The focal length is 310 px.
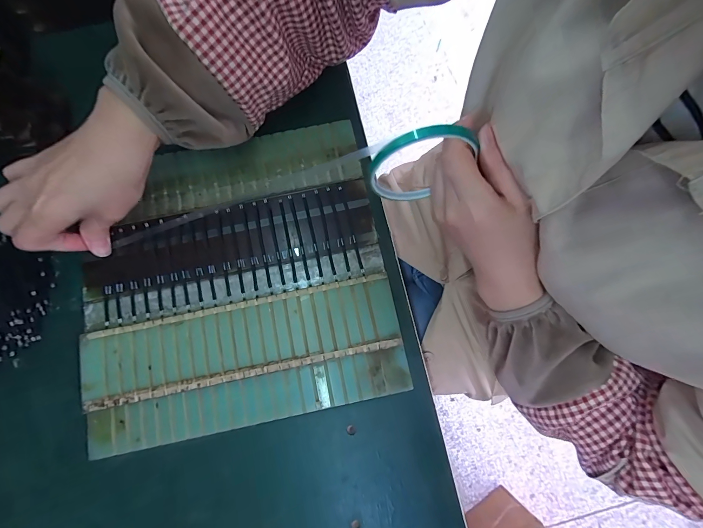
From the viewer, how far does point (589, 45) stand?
15.9 centimetres

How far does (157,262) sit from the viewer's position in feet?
0.924

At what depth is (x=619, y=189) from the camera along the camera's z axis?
178 millimetres

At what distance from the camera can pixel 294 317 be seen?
0.268m

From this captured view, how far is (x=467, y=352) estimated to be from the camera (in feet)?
1.318

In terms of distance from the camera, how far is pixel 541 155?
0.187 meters

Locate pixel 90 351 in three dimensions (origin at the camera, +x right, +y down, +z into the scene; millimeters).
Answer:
(-220, 73, 261)

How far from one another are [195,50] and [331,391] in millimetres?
274

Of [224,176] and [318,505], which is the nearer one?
[318,505]

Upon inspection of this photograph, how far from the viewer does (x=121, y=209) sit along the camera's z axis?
25.6 cm

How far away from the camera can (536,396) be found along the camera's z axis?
0.828 feet

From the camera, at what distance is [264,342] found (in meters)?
0.264

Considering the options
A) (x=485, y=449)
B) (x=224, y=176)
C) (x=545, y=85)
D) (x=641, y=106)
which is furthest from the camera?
(x=485, y=449)

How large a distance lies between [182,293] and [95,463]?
148 mm

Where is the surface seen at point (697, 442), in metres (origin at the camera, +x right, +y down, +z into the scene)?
(0.220, 0.113, 0.197)

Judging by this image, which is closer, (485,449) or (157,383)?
(157,383)

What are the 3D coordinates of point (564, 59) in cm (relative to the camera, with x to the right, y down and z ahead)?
(11.6, -11.2, 16.9)

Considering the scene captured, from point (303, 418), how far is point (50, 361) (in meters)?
0.224

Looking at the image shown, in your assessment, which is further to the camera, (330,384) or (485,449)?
(485,449)

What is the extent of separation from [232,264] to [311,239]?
75 millimetres

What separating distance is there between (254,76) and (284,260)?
0.490 feet

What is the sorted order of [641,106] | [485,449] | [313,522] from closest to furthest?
[641,106], [313,522], [485,449]

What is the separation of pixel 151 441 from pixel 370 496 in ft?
0.599
